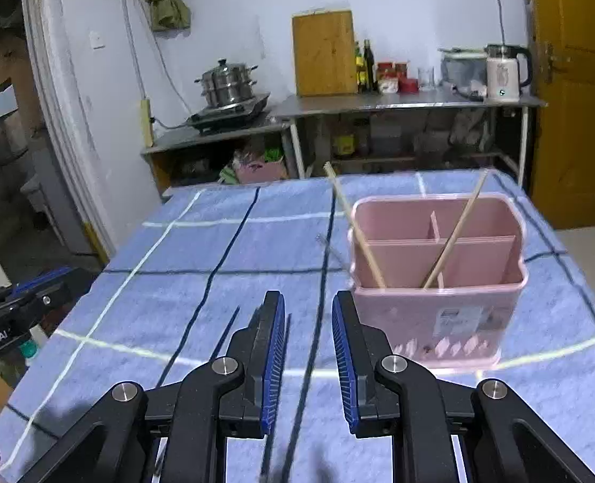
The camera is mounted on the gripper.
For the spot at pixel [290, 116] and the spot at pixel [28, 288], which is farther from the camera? The spot at pixel [290, 116].
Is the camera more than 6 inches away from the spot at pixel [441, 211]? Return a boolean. True
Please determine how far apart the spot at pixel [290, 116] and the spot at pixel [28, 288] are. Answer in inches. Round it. 49 inches.
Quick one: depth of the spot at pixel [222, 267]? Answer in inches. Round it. 19 inches.
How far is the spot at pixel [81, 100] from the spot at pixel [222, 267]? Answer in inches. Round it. 43 inches.
